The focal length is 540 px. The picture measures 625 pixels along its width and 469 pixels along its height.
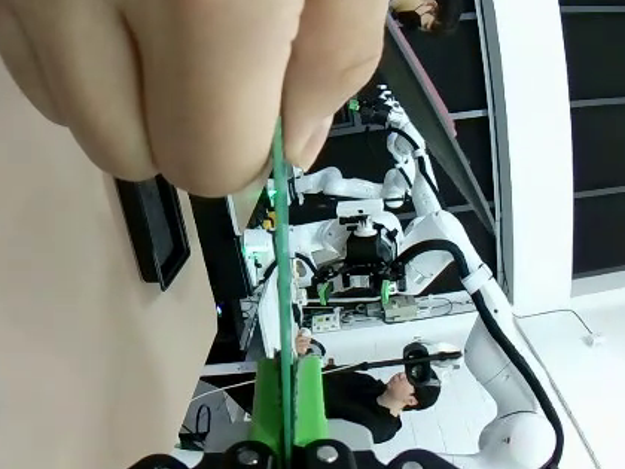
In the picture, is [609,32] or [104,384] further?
[609,32]

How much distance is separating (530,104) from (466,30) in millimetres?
843

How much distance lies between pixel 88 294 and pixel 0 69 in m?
0.244

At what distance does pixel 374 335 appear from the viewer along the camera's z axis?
480.1 centimetres

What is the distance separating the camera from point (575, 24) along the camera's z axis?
4126 mm

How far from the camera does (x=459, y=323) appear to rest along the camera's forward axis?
4.850 m

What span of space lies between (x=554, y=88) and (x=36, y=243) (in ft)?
15.396

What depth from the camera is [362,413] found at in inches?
102.94

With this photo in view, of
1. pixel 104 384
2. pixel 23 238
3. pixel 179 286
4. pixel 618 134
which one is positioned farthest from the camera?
pixel 618 134

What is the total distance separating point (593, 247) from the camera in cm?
489.4

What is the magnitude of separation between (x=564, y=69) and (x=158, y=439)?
15.232 feet

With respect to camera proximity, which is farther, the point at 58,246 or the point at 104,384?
the point at 104,384

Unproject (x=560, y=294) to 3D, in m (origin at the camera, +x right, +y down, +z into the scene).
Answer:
(2.451, 0.577, 4.941)

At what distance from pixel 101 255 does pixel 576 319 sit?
4.836m

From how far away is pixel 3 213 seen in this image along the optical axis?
15.52 inches

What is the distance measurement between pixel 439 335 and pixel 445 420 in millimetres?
1160

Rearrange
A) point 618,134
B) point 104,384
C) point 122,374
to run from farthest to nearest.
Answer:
point 618,134
point 122,374
point 104,384

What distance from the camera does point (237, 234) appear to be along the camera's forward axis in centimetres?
186.1

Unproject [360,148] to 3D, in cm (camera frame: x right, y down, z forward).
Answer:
(42.0, -74.6, 462.4)

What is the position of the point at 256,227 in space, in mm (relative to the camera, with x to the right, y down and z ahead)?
(-219, -29, 2112)

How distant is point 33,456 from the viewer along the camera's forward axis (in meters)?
0.373

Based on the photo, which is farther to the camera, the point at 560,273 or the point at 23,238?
the point at 560,273

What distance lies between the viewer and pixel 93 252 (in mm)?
546
